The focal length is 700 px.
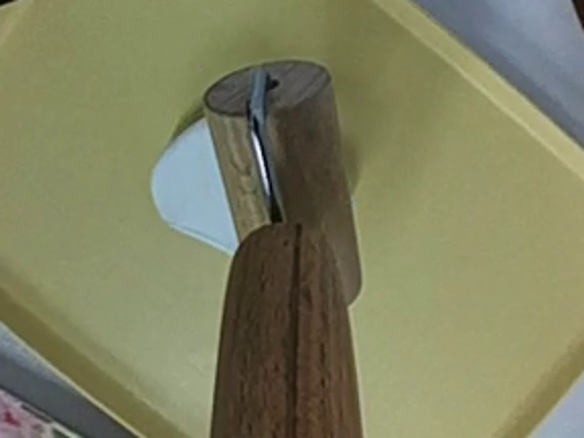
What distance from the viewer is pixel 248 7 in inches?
11.39

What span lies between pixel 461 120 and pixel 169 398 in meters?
0.181

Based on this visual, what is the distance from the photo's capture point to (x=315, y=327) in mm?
114

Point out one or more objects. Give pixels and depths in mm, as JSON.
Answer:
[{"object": "dough", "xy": [185, 179], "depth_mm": 280}, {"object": "wooden roller", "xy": [288, 351], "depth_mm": 108}]

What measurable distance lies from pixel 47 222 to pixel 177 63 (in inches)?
3.63

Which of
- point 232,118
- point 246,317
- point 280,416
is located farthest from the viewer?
point 232,118

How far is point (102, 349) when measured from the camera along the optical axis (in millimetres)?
310

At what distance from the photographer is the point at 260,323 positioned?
0.114 metres

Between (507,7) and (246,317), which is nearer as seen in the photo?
(246,317)

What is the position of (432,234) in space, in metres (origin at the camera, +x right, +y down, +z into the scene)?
(0.061, 0.007, 0.301)

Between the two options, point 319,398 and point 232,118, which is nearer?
point 319,398

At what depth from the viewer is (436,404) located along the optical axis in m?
0.311

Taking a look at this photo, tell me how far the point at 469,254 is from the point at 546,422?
0.310 feet

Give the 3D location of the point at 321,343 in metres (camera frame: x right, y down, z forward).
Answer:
(0.005, 0.020, 0.111)

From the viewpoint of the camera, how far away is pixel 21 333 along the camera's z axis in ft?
0.994

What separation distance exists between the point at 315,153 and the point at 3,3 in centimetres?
18.6

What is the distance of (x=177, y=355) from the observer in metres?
0.309

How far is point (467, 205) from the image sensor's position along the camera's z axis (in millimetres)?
299
